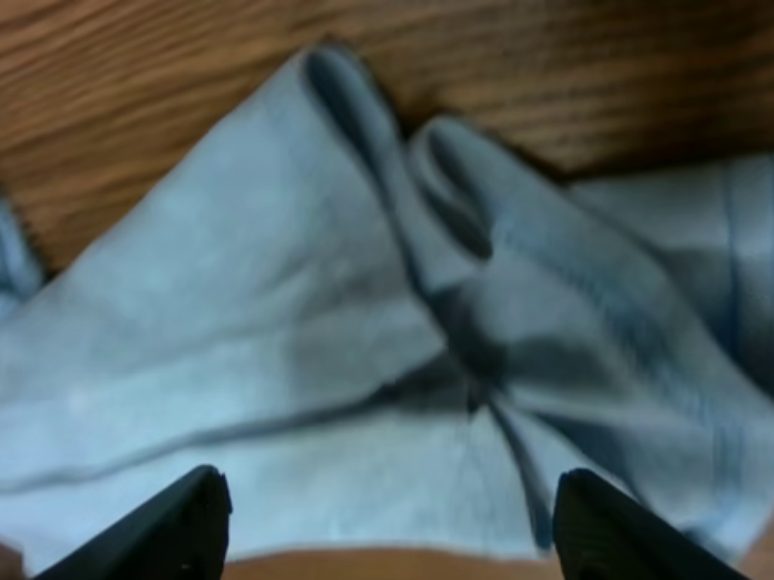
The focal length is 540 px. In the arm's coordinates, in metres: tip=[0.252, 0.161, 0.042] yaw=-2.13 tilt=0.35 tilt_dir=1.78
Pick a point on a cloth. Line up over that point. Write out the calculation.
Cloth: pixel (386, 325)
Where the gripper would land: (425, 376)
Gap right in the picture ≈ -0.008 m
Gap up in the picture ≈ 0.014 m
Picture right, in the arm's axes = (cos(yaw), sin(yaw)) = (cos(-2.13), sin(-2.13)) = (-0.531, -0.848)
Picture up, in the arm's axes = (-sin(yaw), cos(yaw)) = (0.848, -0.531)
Move = gap right × picture right + gap up × picture up = -0.008 × (-0.531, -0.848) + 0.014 × (0.848, -0.531) = (0.016, -0.001) m
New position = tip + move = (0.252, 0.161) + (0.016, -0.001) = (0.268, 0.160) m
Distance to move = √(0.016² + (-0.001)²) = 0.016 m
Lined up before the move (within 0.02 m)? 0.016 < 0.02, so yes
